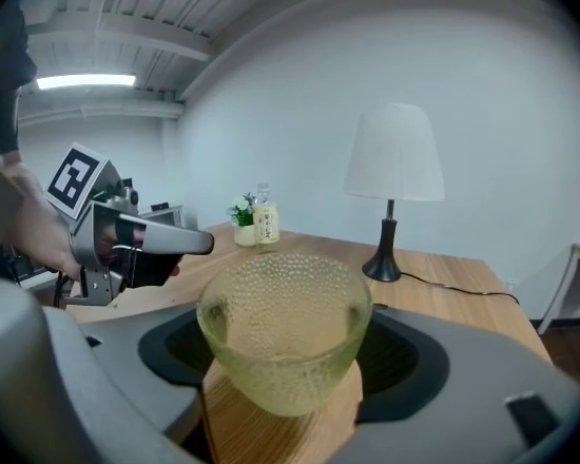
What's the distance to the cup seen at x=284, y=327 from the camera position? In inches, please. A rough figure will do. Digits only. 5
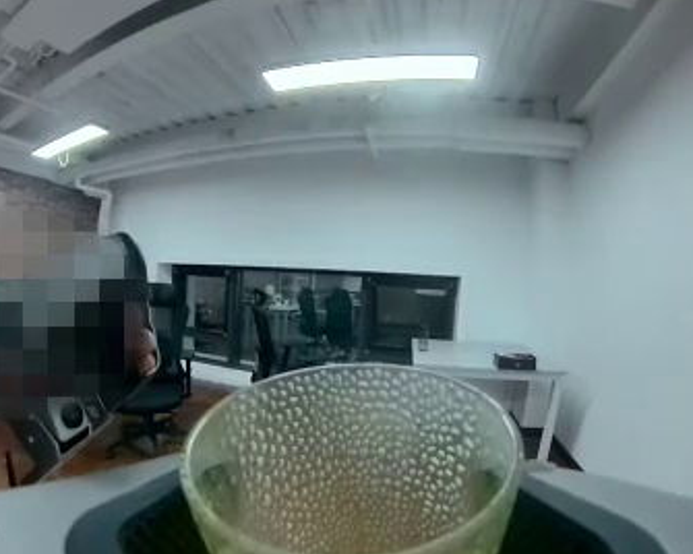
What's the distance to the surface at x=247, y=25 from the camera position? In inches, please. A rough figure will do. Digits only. 71
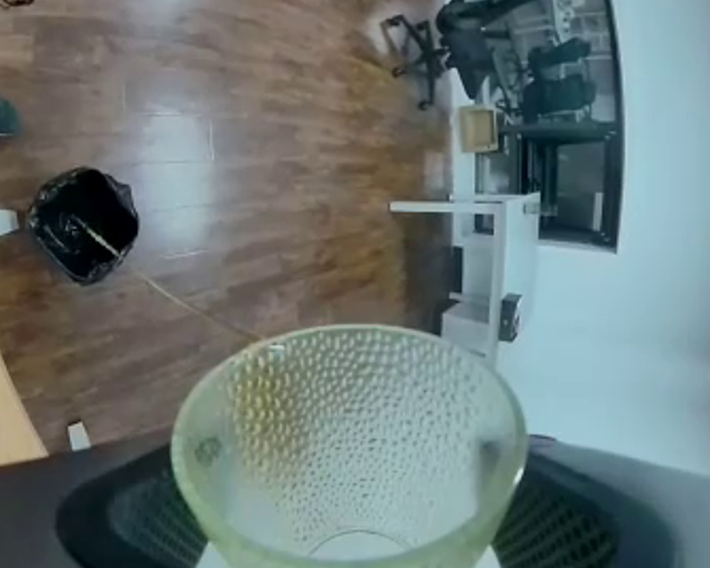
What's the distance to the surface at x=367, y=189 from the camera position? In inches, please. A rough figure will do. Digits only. 70
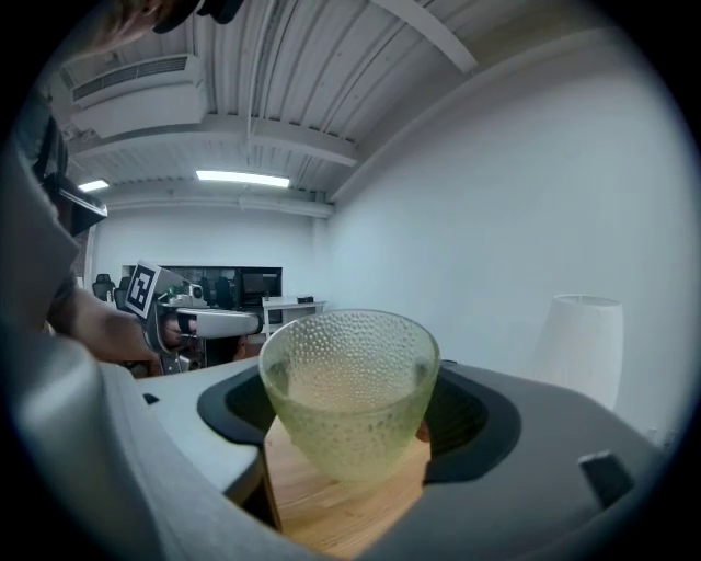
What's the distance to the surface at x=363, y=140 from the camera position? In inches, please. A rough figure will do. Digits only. 70
